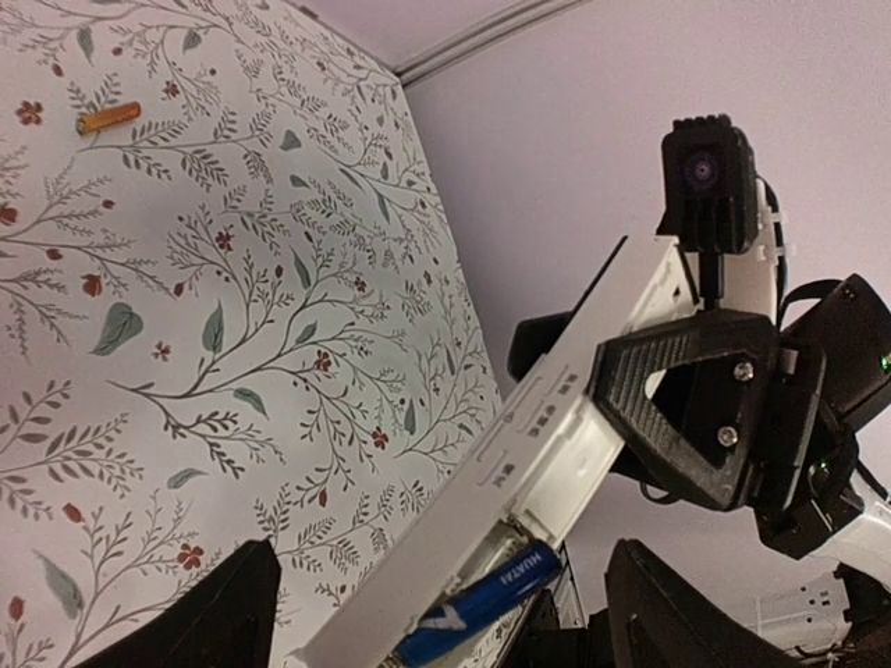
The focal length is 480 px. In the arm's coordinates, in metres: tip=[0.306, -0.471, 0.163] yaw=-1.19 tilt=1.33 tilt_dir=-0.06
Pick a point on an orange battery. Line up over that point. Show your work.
Orange battery: at (98, 121)
Going straight down, the gripper lands at: (443, 573)
Offset right in the image ≈ -0.109 m
Offset up in the image ≈ 0.189 m
Image right, in the arm's axes = (cos(yaw), sin(yaw)) = (cos(-1.19), sin(-1.19)) = (0.372, -0.928)
Image up, in the arm's axes = (-sin(yaw), cos(yaw)) = (0.928, 0.372)
Move = offset right × image right + offset up × image up = -0.109 × (0.372, -0.928) + 0.189 × (0.928, 0.372) = (0.135, 0.171) m
New position = tip + move = (0.306, -0.471) + (0.135, 0.171) = (0.441, -0.300) m
Distance to move = √(0.135² + 0.171²) = 0.218 m
Lined up before the move (within 0.02 m)? 0.218 ≥ 0.02, so no
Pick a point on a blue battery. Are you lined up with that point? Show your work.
Blue battery: at (453, 622)
Going straight down, the gripper lands at: (443, 573)
Offset right in the image ≈ 0.003 m
Offset up in the image ≈ -0.011 m
Image right, in the arm's axes = (cos(yaw), sin(yaw)) = (cos(-1.19), sin(-1.19)) = (0.372, -0.928)
Image up, in the arm's axes = (-sin(yaw), cos(yaw)) = (0.928, 0.372)
Move = offset right × image right + offset up × image up = 0.003 × (0.372, -0.928) + (-0.011) × (0.928, 0.372) = (-0.009, -0.007) m
New position = tip + move = (0.306, -0.471) + (-0.009, -0.007) = (0.297, -0.478) m
Distance to move = √((-0.009)² + (-0.007)²) = 0.011 m
Lined up (within 0.02 m)? 0.011 < 0.02, so yes
